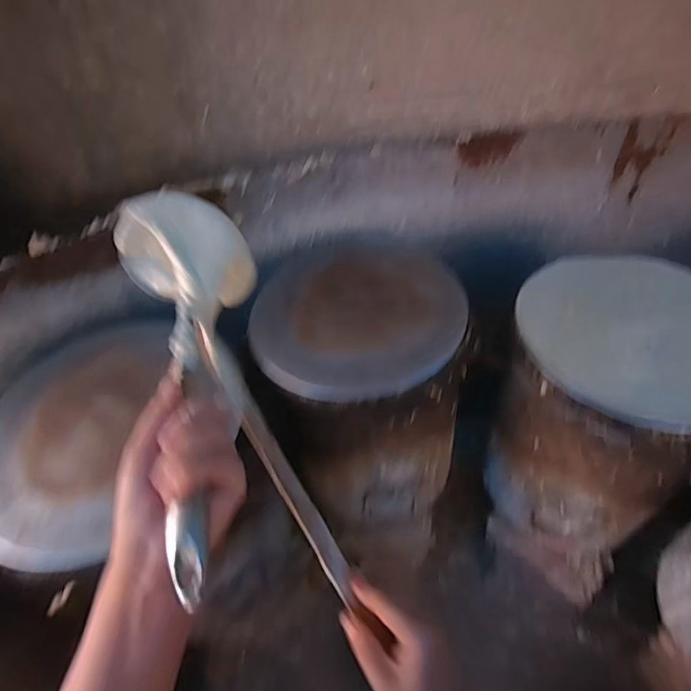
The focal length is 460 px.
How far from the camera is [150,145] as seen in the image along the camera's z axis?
1.053 meters

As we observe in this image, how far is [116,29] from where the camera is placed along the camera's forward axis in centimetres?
88.8

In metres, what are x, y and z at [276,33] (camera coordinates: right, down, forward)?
(-0.135, -0.617, 0.878)

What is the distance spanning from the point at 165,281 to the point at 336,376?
0.342 meters

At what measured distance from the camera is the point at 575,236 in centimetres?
112.3

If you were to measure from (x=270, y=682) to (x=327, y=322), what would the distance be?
99.8cm

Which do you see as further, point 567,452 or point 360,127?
point 360,127

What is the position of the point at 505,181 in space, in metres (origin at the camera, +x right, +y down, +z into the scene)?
(0.363, -0.375, 1.018)

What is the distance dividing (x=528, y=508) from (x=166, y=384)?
851 millimetres

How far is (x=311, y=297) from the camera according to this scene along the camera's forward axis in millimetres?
803

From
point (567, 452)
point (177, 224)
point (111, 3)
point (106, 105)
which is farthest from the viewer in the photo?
point (106, 105)

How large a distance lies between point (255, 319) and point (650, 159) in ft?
3.125

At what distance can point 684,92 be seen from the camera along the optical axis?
914mm

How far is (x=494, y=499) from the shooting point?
3.520ft

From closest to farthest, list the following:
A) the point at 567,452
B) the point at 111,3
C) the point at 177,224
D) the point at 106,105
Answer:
the point at 177,224
the point at 567,452
the point at 111,3
the point at 106,105

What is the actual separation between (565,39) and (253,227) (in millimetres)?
719

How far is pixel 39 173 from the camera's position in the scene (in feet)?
3.596

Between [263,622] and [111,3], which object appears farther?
[263,622]

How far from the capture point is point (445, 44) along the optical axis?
890 millimetres

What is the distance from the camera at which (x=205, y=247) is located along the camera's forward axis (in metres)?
0.423

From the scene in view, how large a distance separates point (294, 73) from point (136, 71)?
1.073ft

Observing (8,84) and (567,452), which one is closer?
(567,452)

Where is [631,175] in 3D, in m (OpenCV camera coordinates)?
(0.664, -0.397, 1.034)
